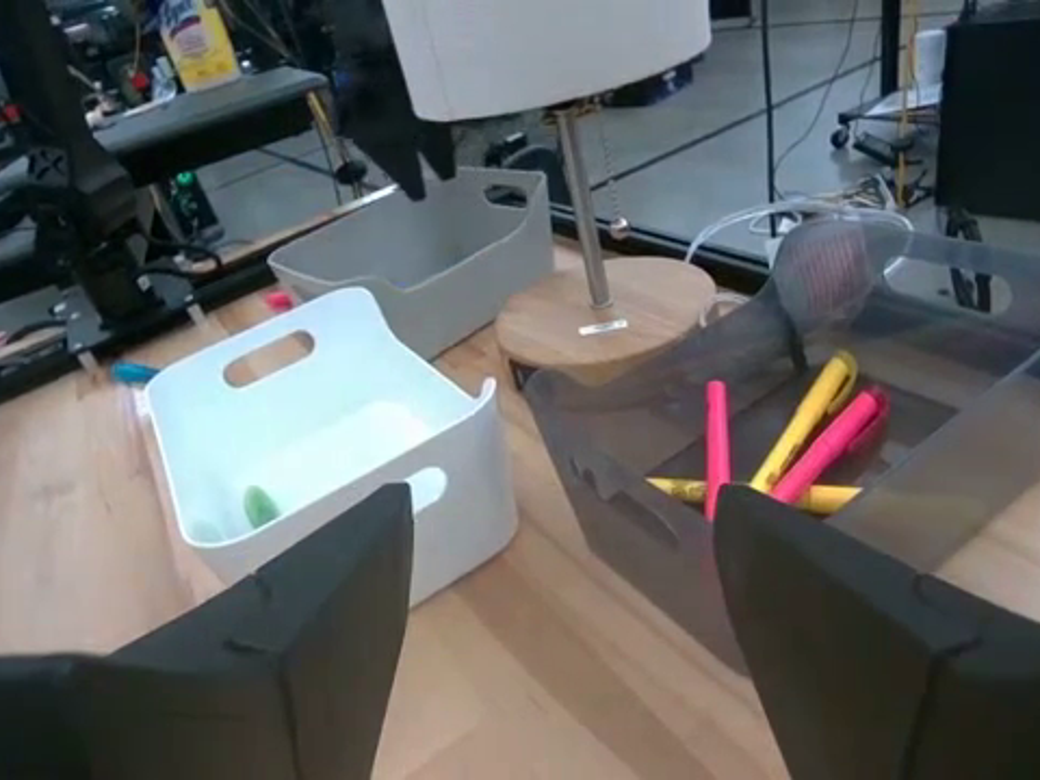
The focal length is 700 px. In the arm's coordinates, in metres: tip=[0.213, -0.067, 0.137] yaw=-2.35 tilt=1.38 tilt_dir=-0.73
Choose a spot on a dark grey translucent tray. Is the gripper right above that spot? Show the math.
Dark grey translucent tray: pixel (1030, 412)
Going straight down, the gripper lands: below the image
Offset right in the image ≈ 0.161 m
Offset up in the image ≈ 0.128 m
Image right, in the arm's axes = (cos(yaw), sin(yaw)) = (cos(-2.35), sin(-2.35)) = (-0.703, -0.711)
Image up, in the arm's axes = (-sin(yaw), cos(yaw)) = (0.711, -0.703)
Move = offset right × image right + offset up × image up = 0.161 × (-0.703, -0.711) + 0.128 × (0.711, -0.703) = (-0.022, -0.204) m
New position = tip + move = (0.213, -0.067) + (-0.022, -0.204) = (0.191, -0.271) m
Distance to move = √((-0.022)² + (-0.204)²) = 0.205 m
Lined up (within 0.02 m)? 0.205 ≥ 0.02, so no
